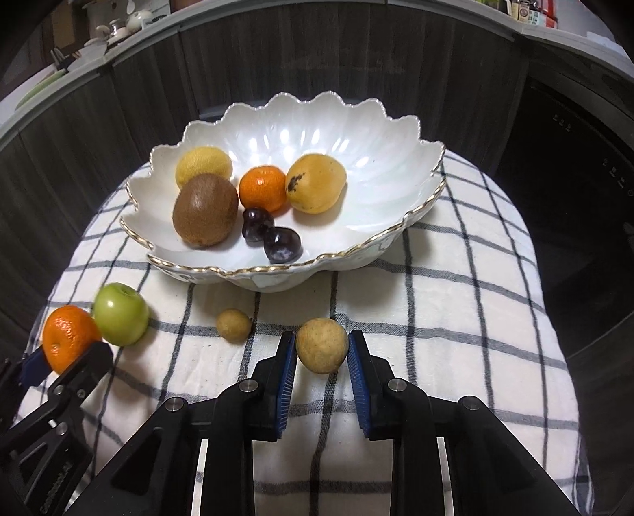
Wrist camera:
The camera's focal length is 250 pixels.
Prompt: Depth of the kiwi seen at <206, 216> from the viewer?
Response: 0.179 metres

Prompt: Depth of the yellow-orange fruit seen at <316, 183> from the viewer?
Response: 0.190 metres

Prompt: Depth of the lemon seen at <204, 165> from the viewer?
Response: 0.210 metres

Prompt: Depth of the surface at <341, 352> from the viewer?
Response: 0.109 metres

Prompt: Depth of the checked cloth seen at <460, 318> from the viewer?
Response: 0.161 metres

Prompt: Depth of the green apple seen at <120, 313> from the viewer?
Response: 0.135 metres

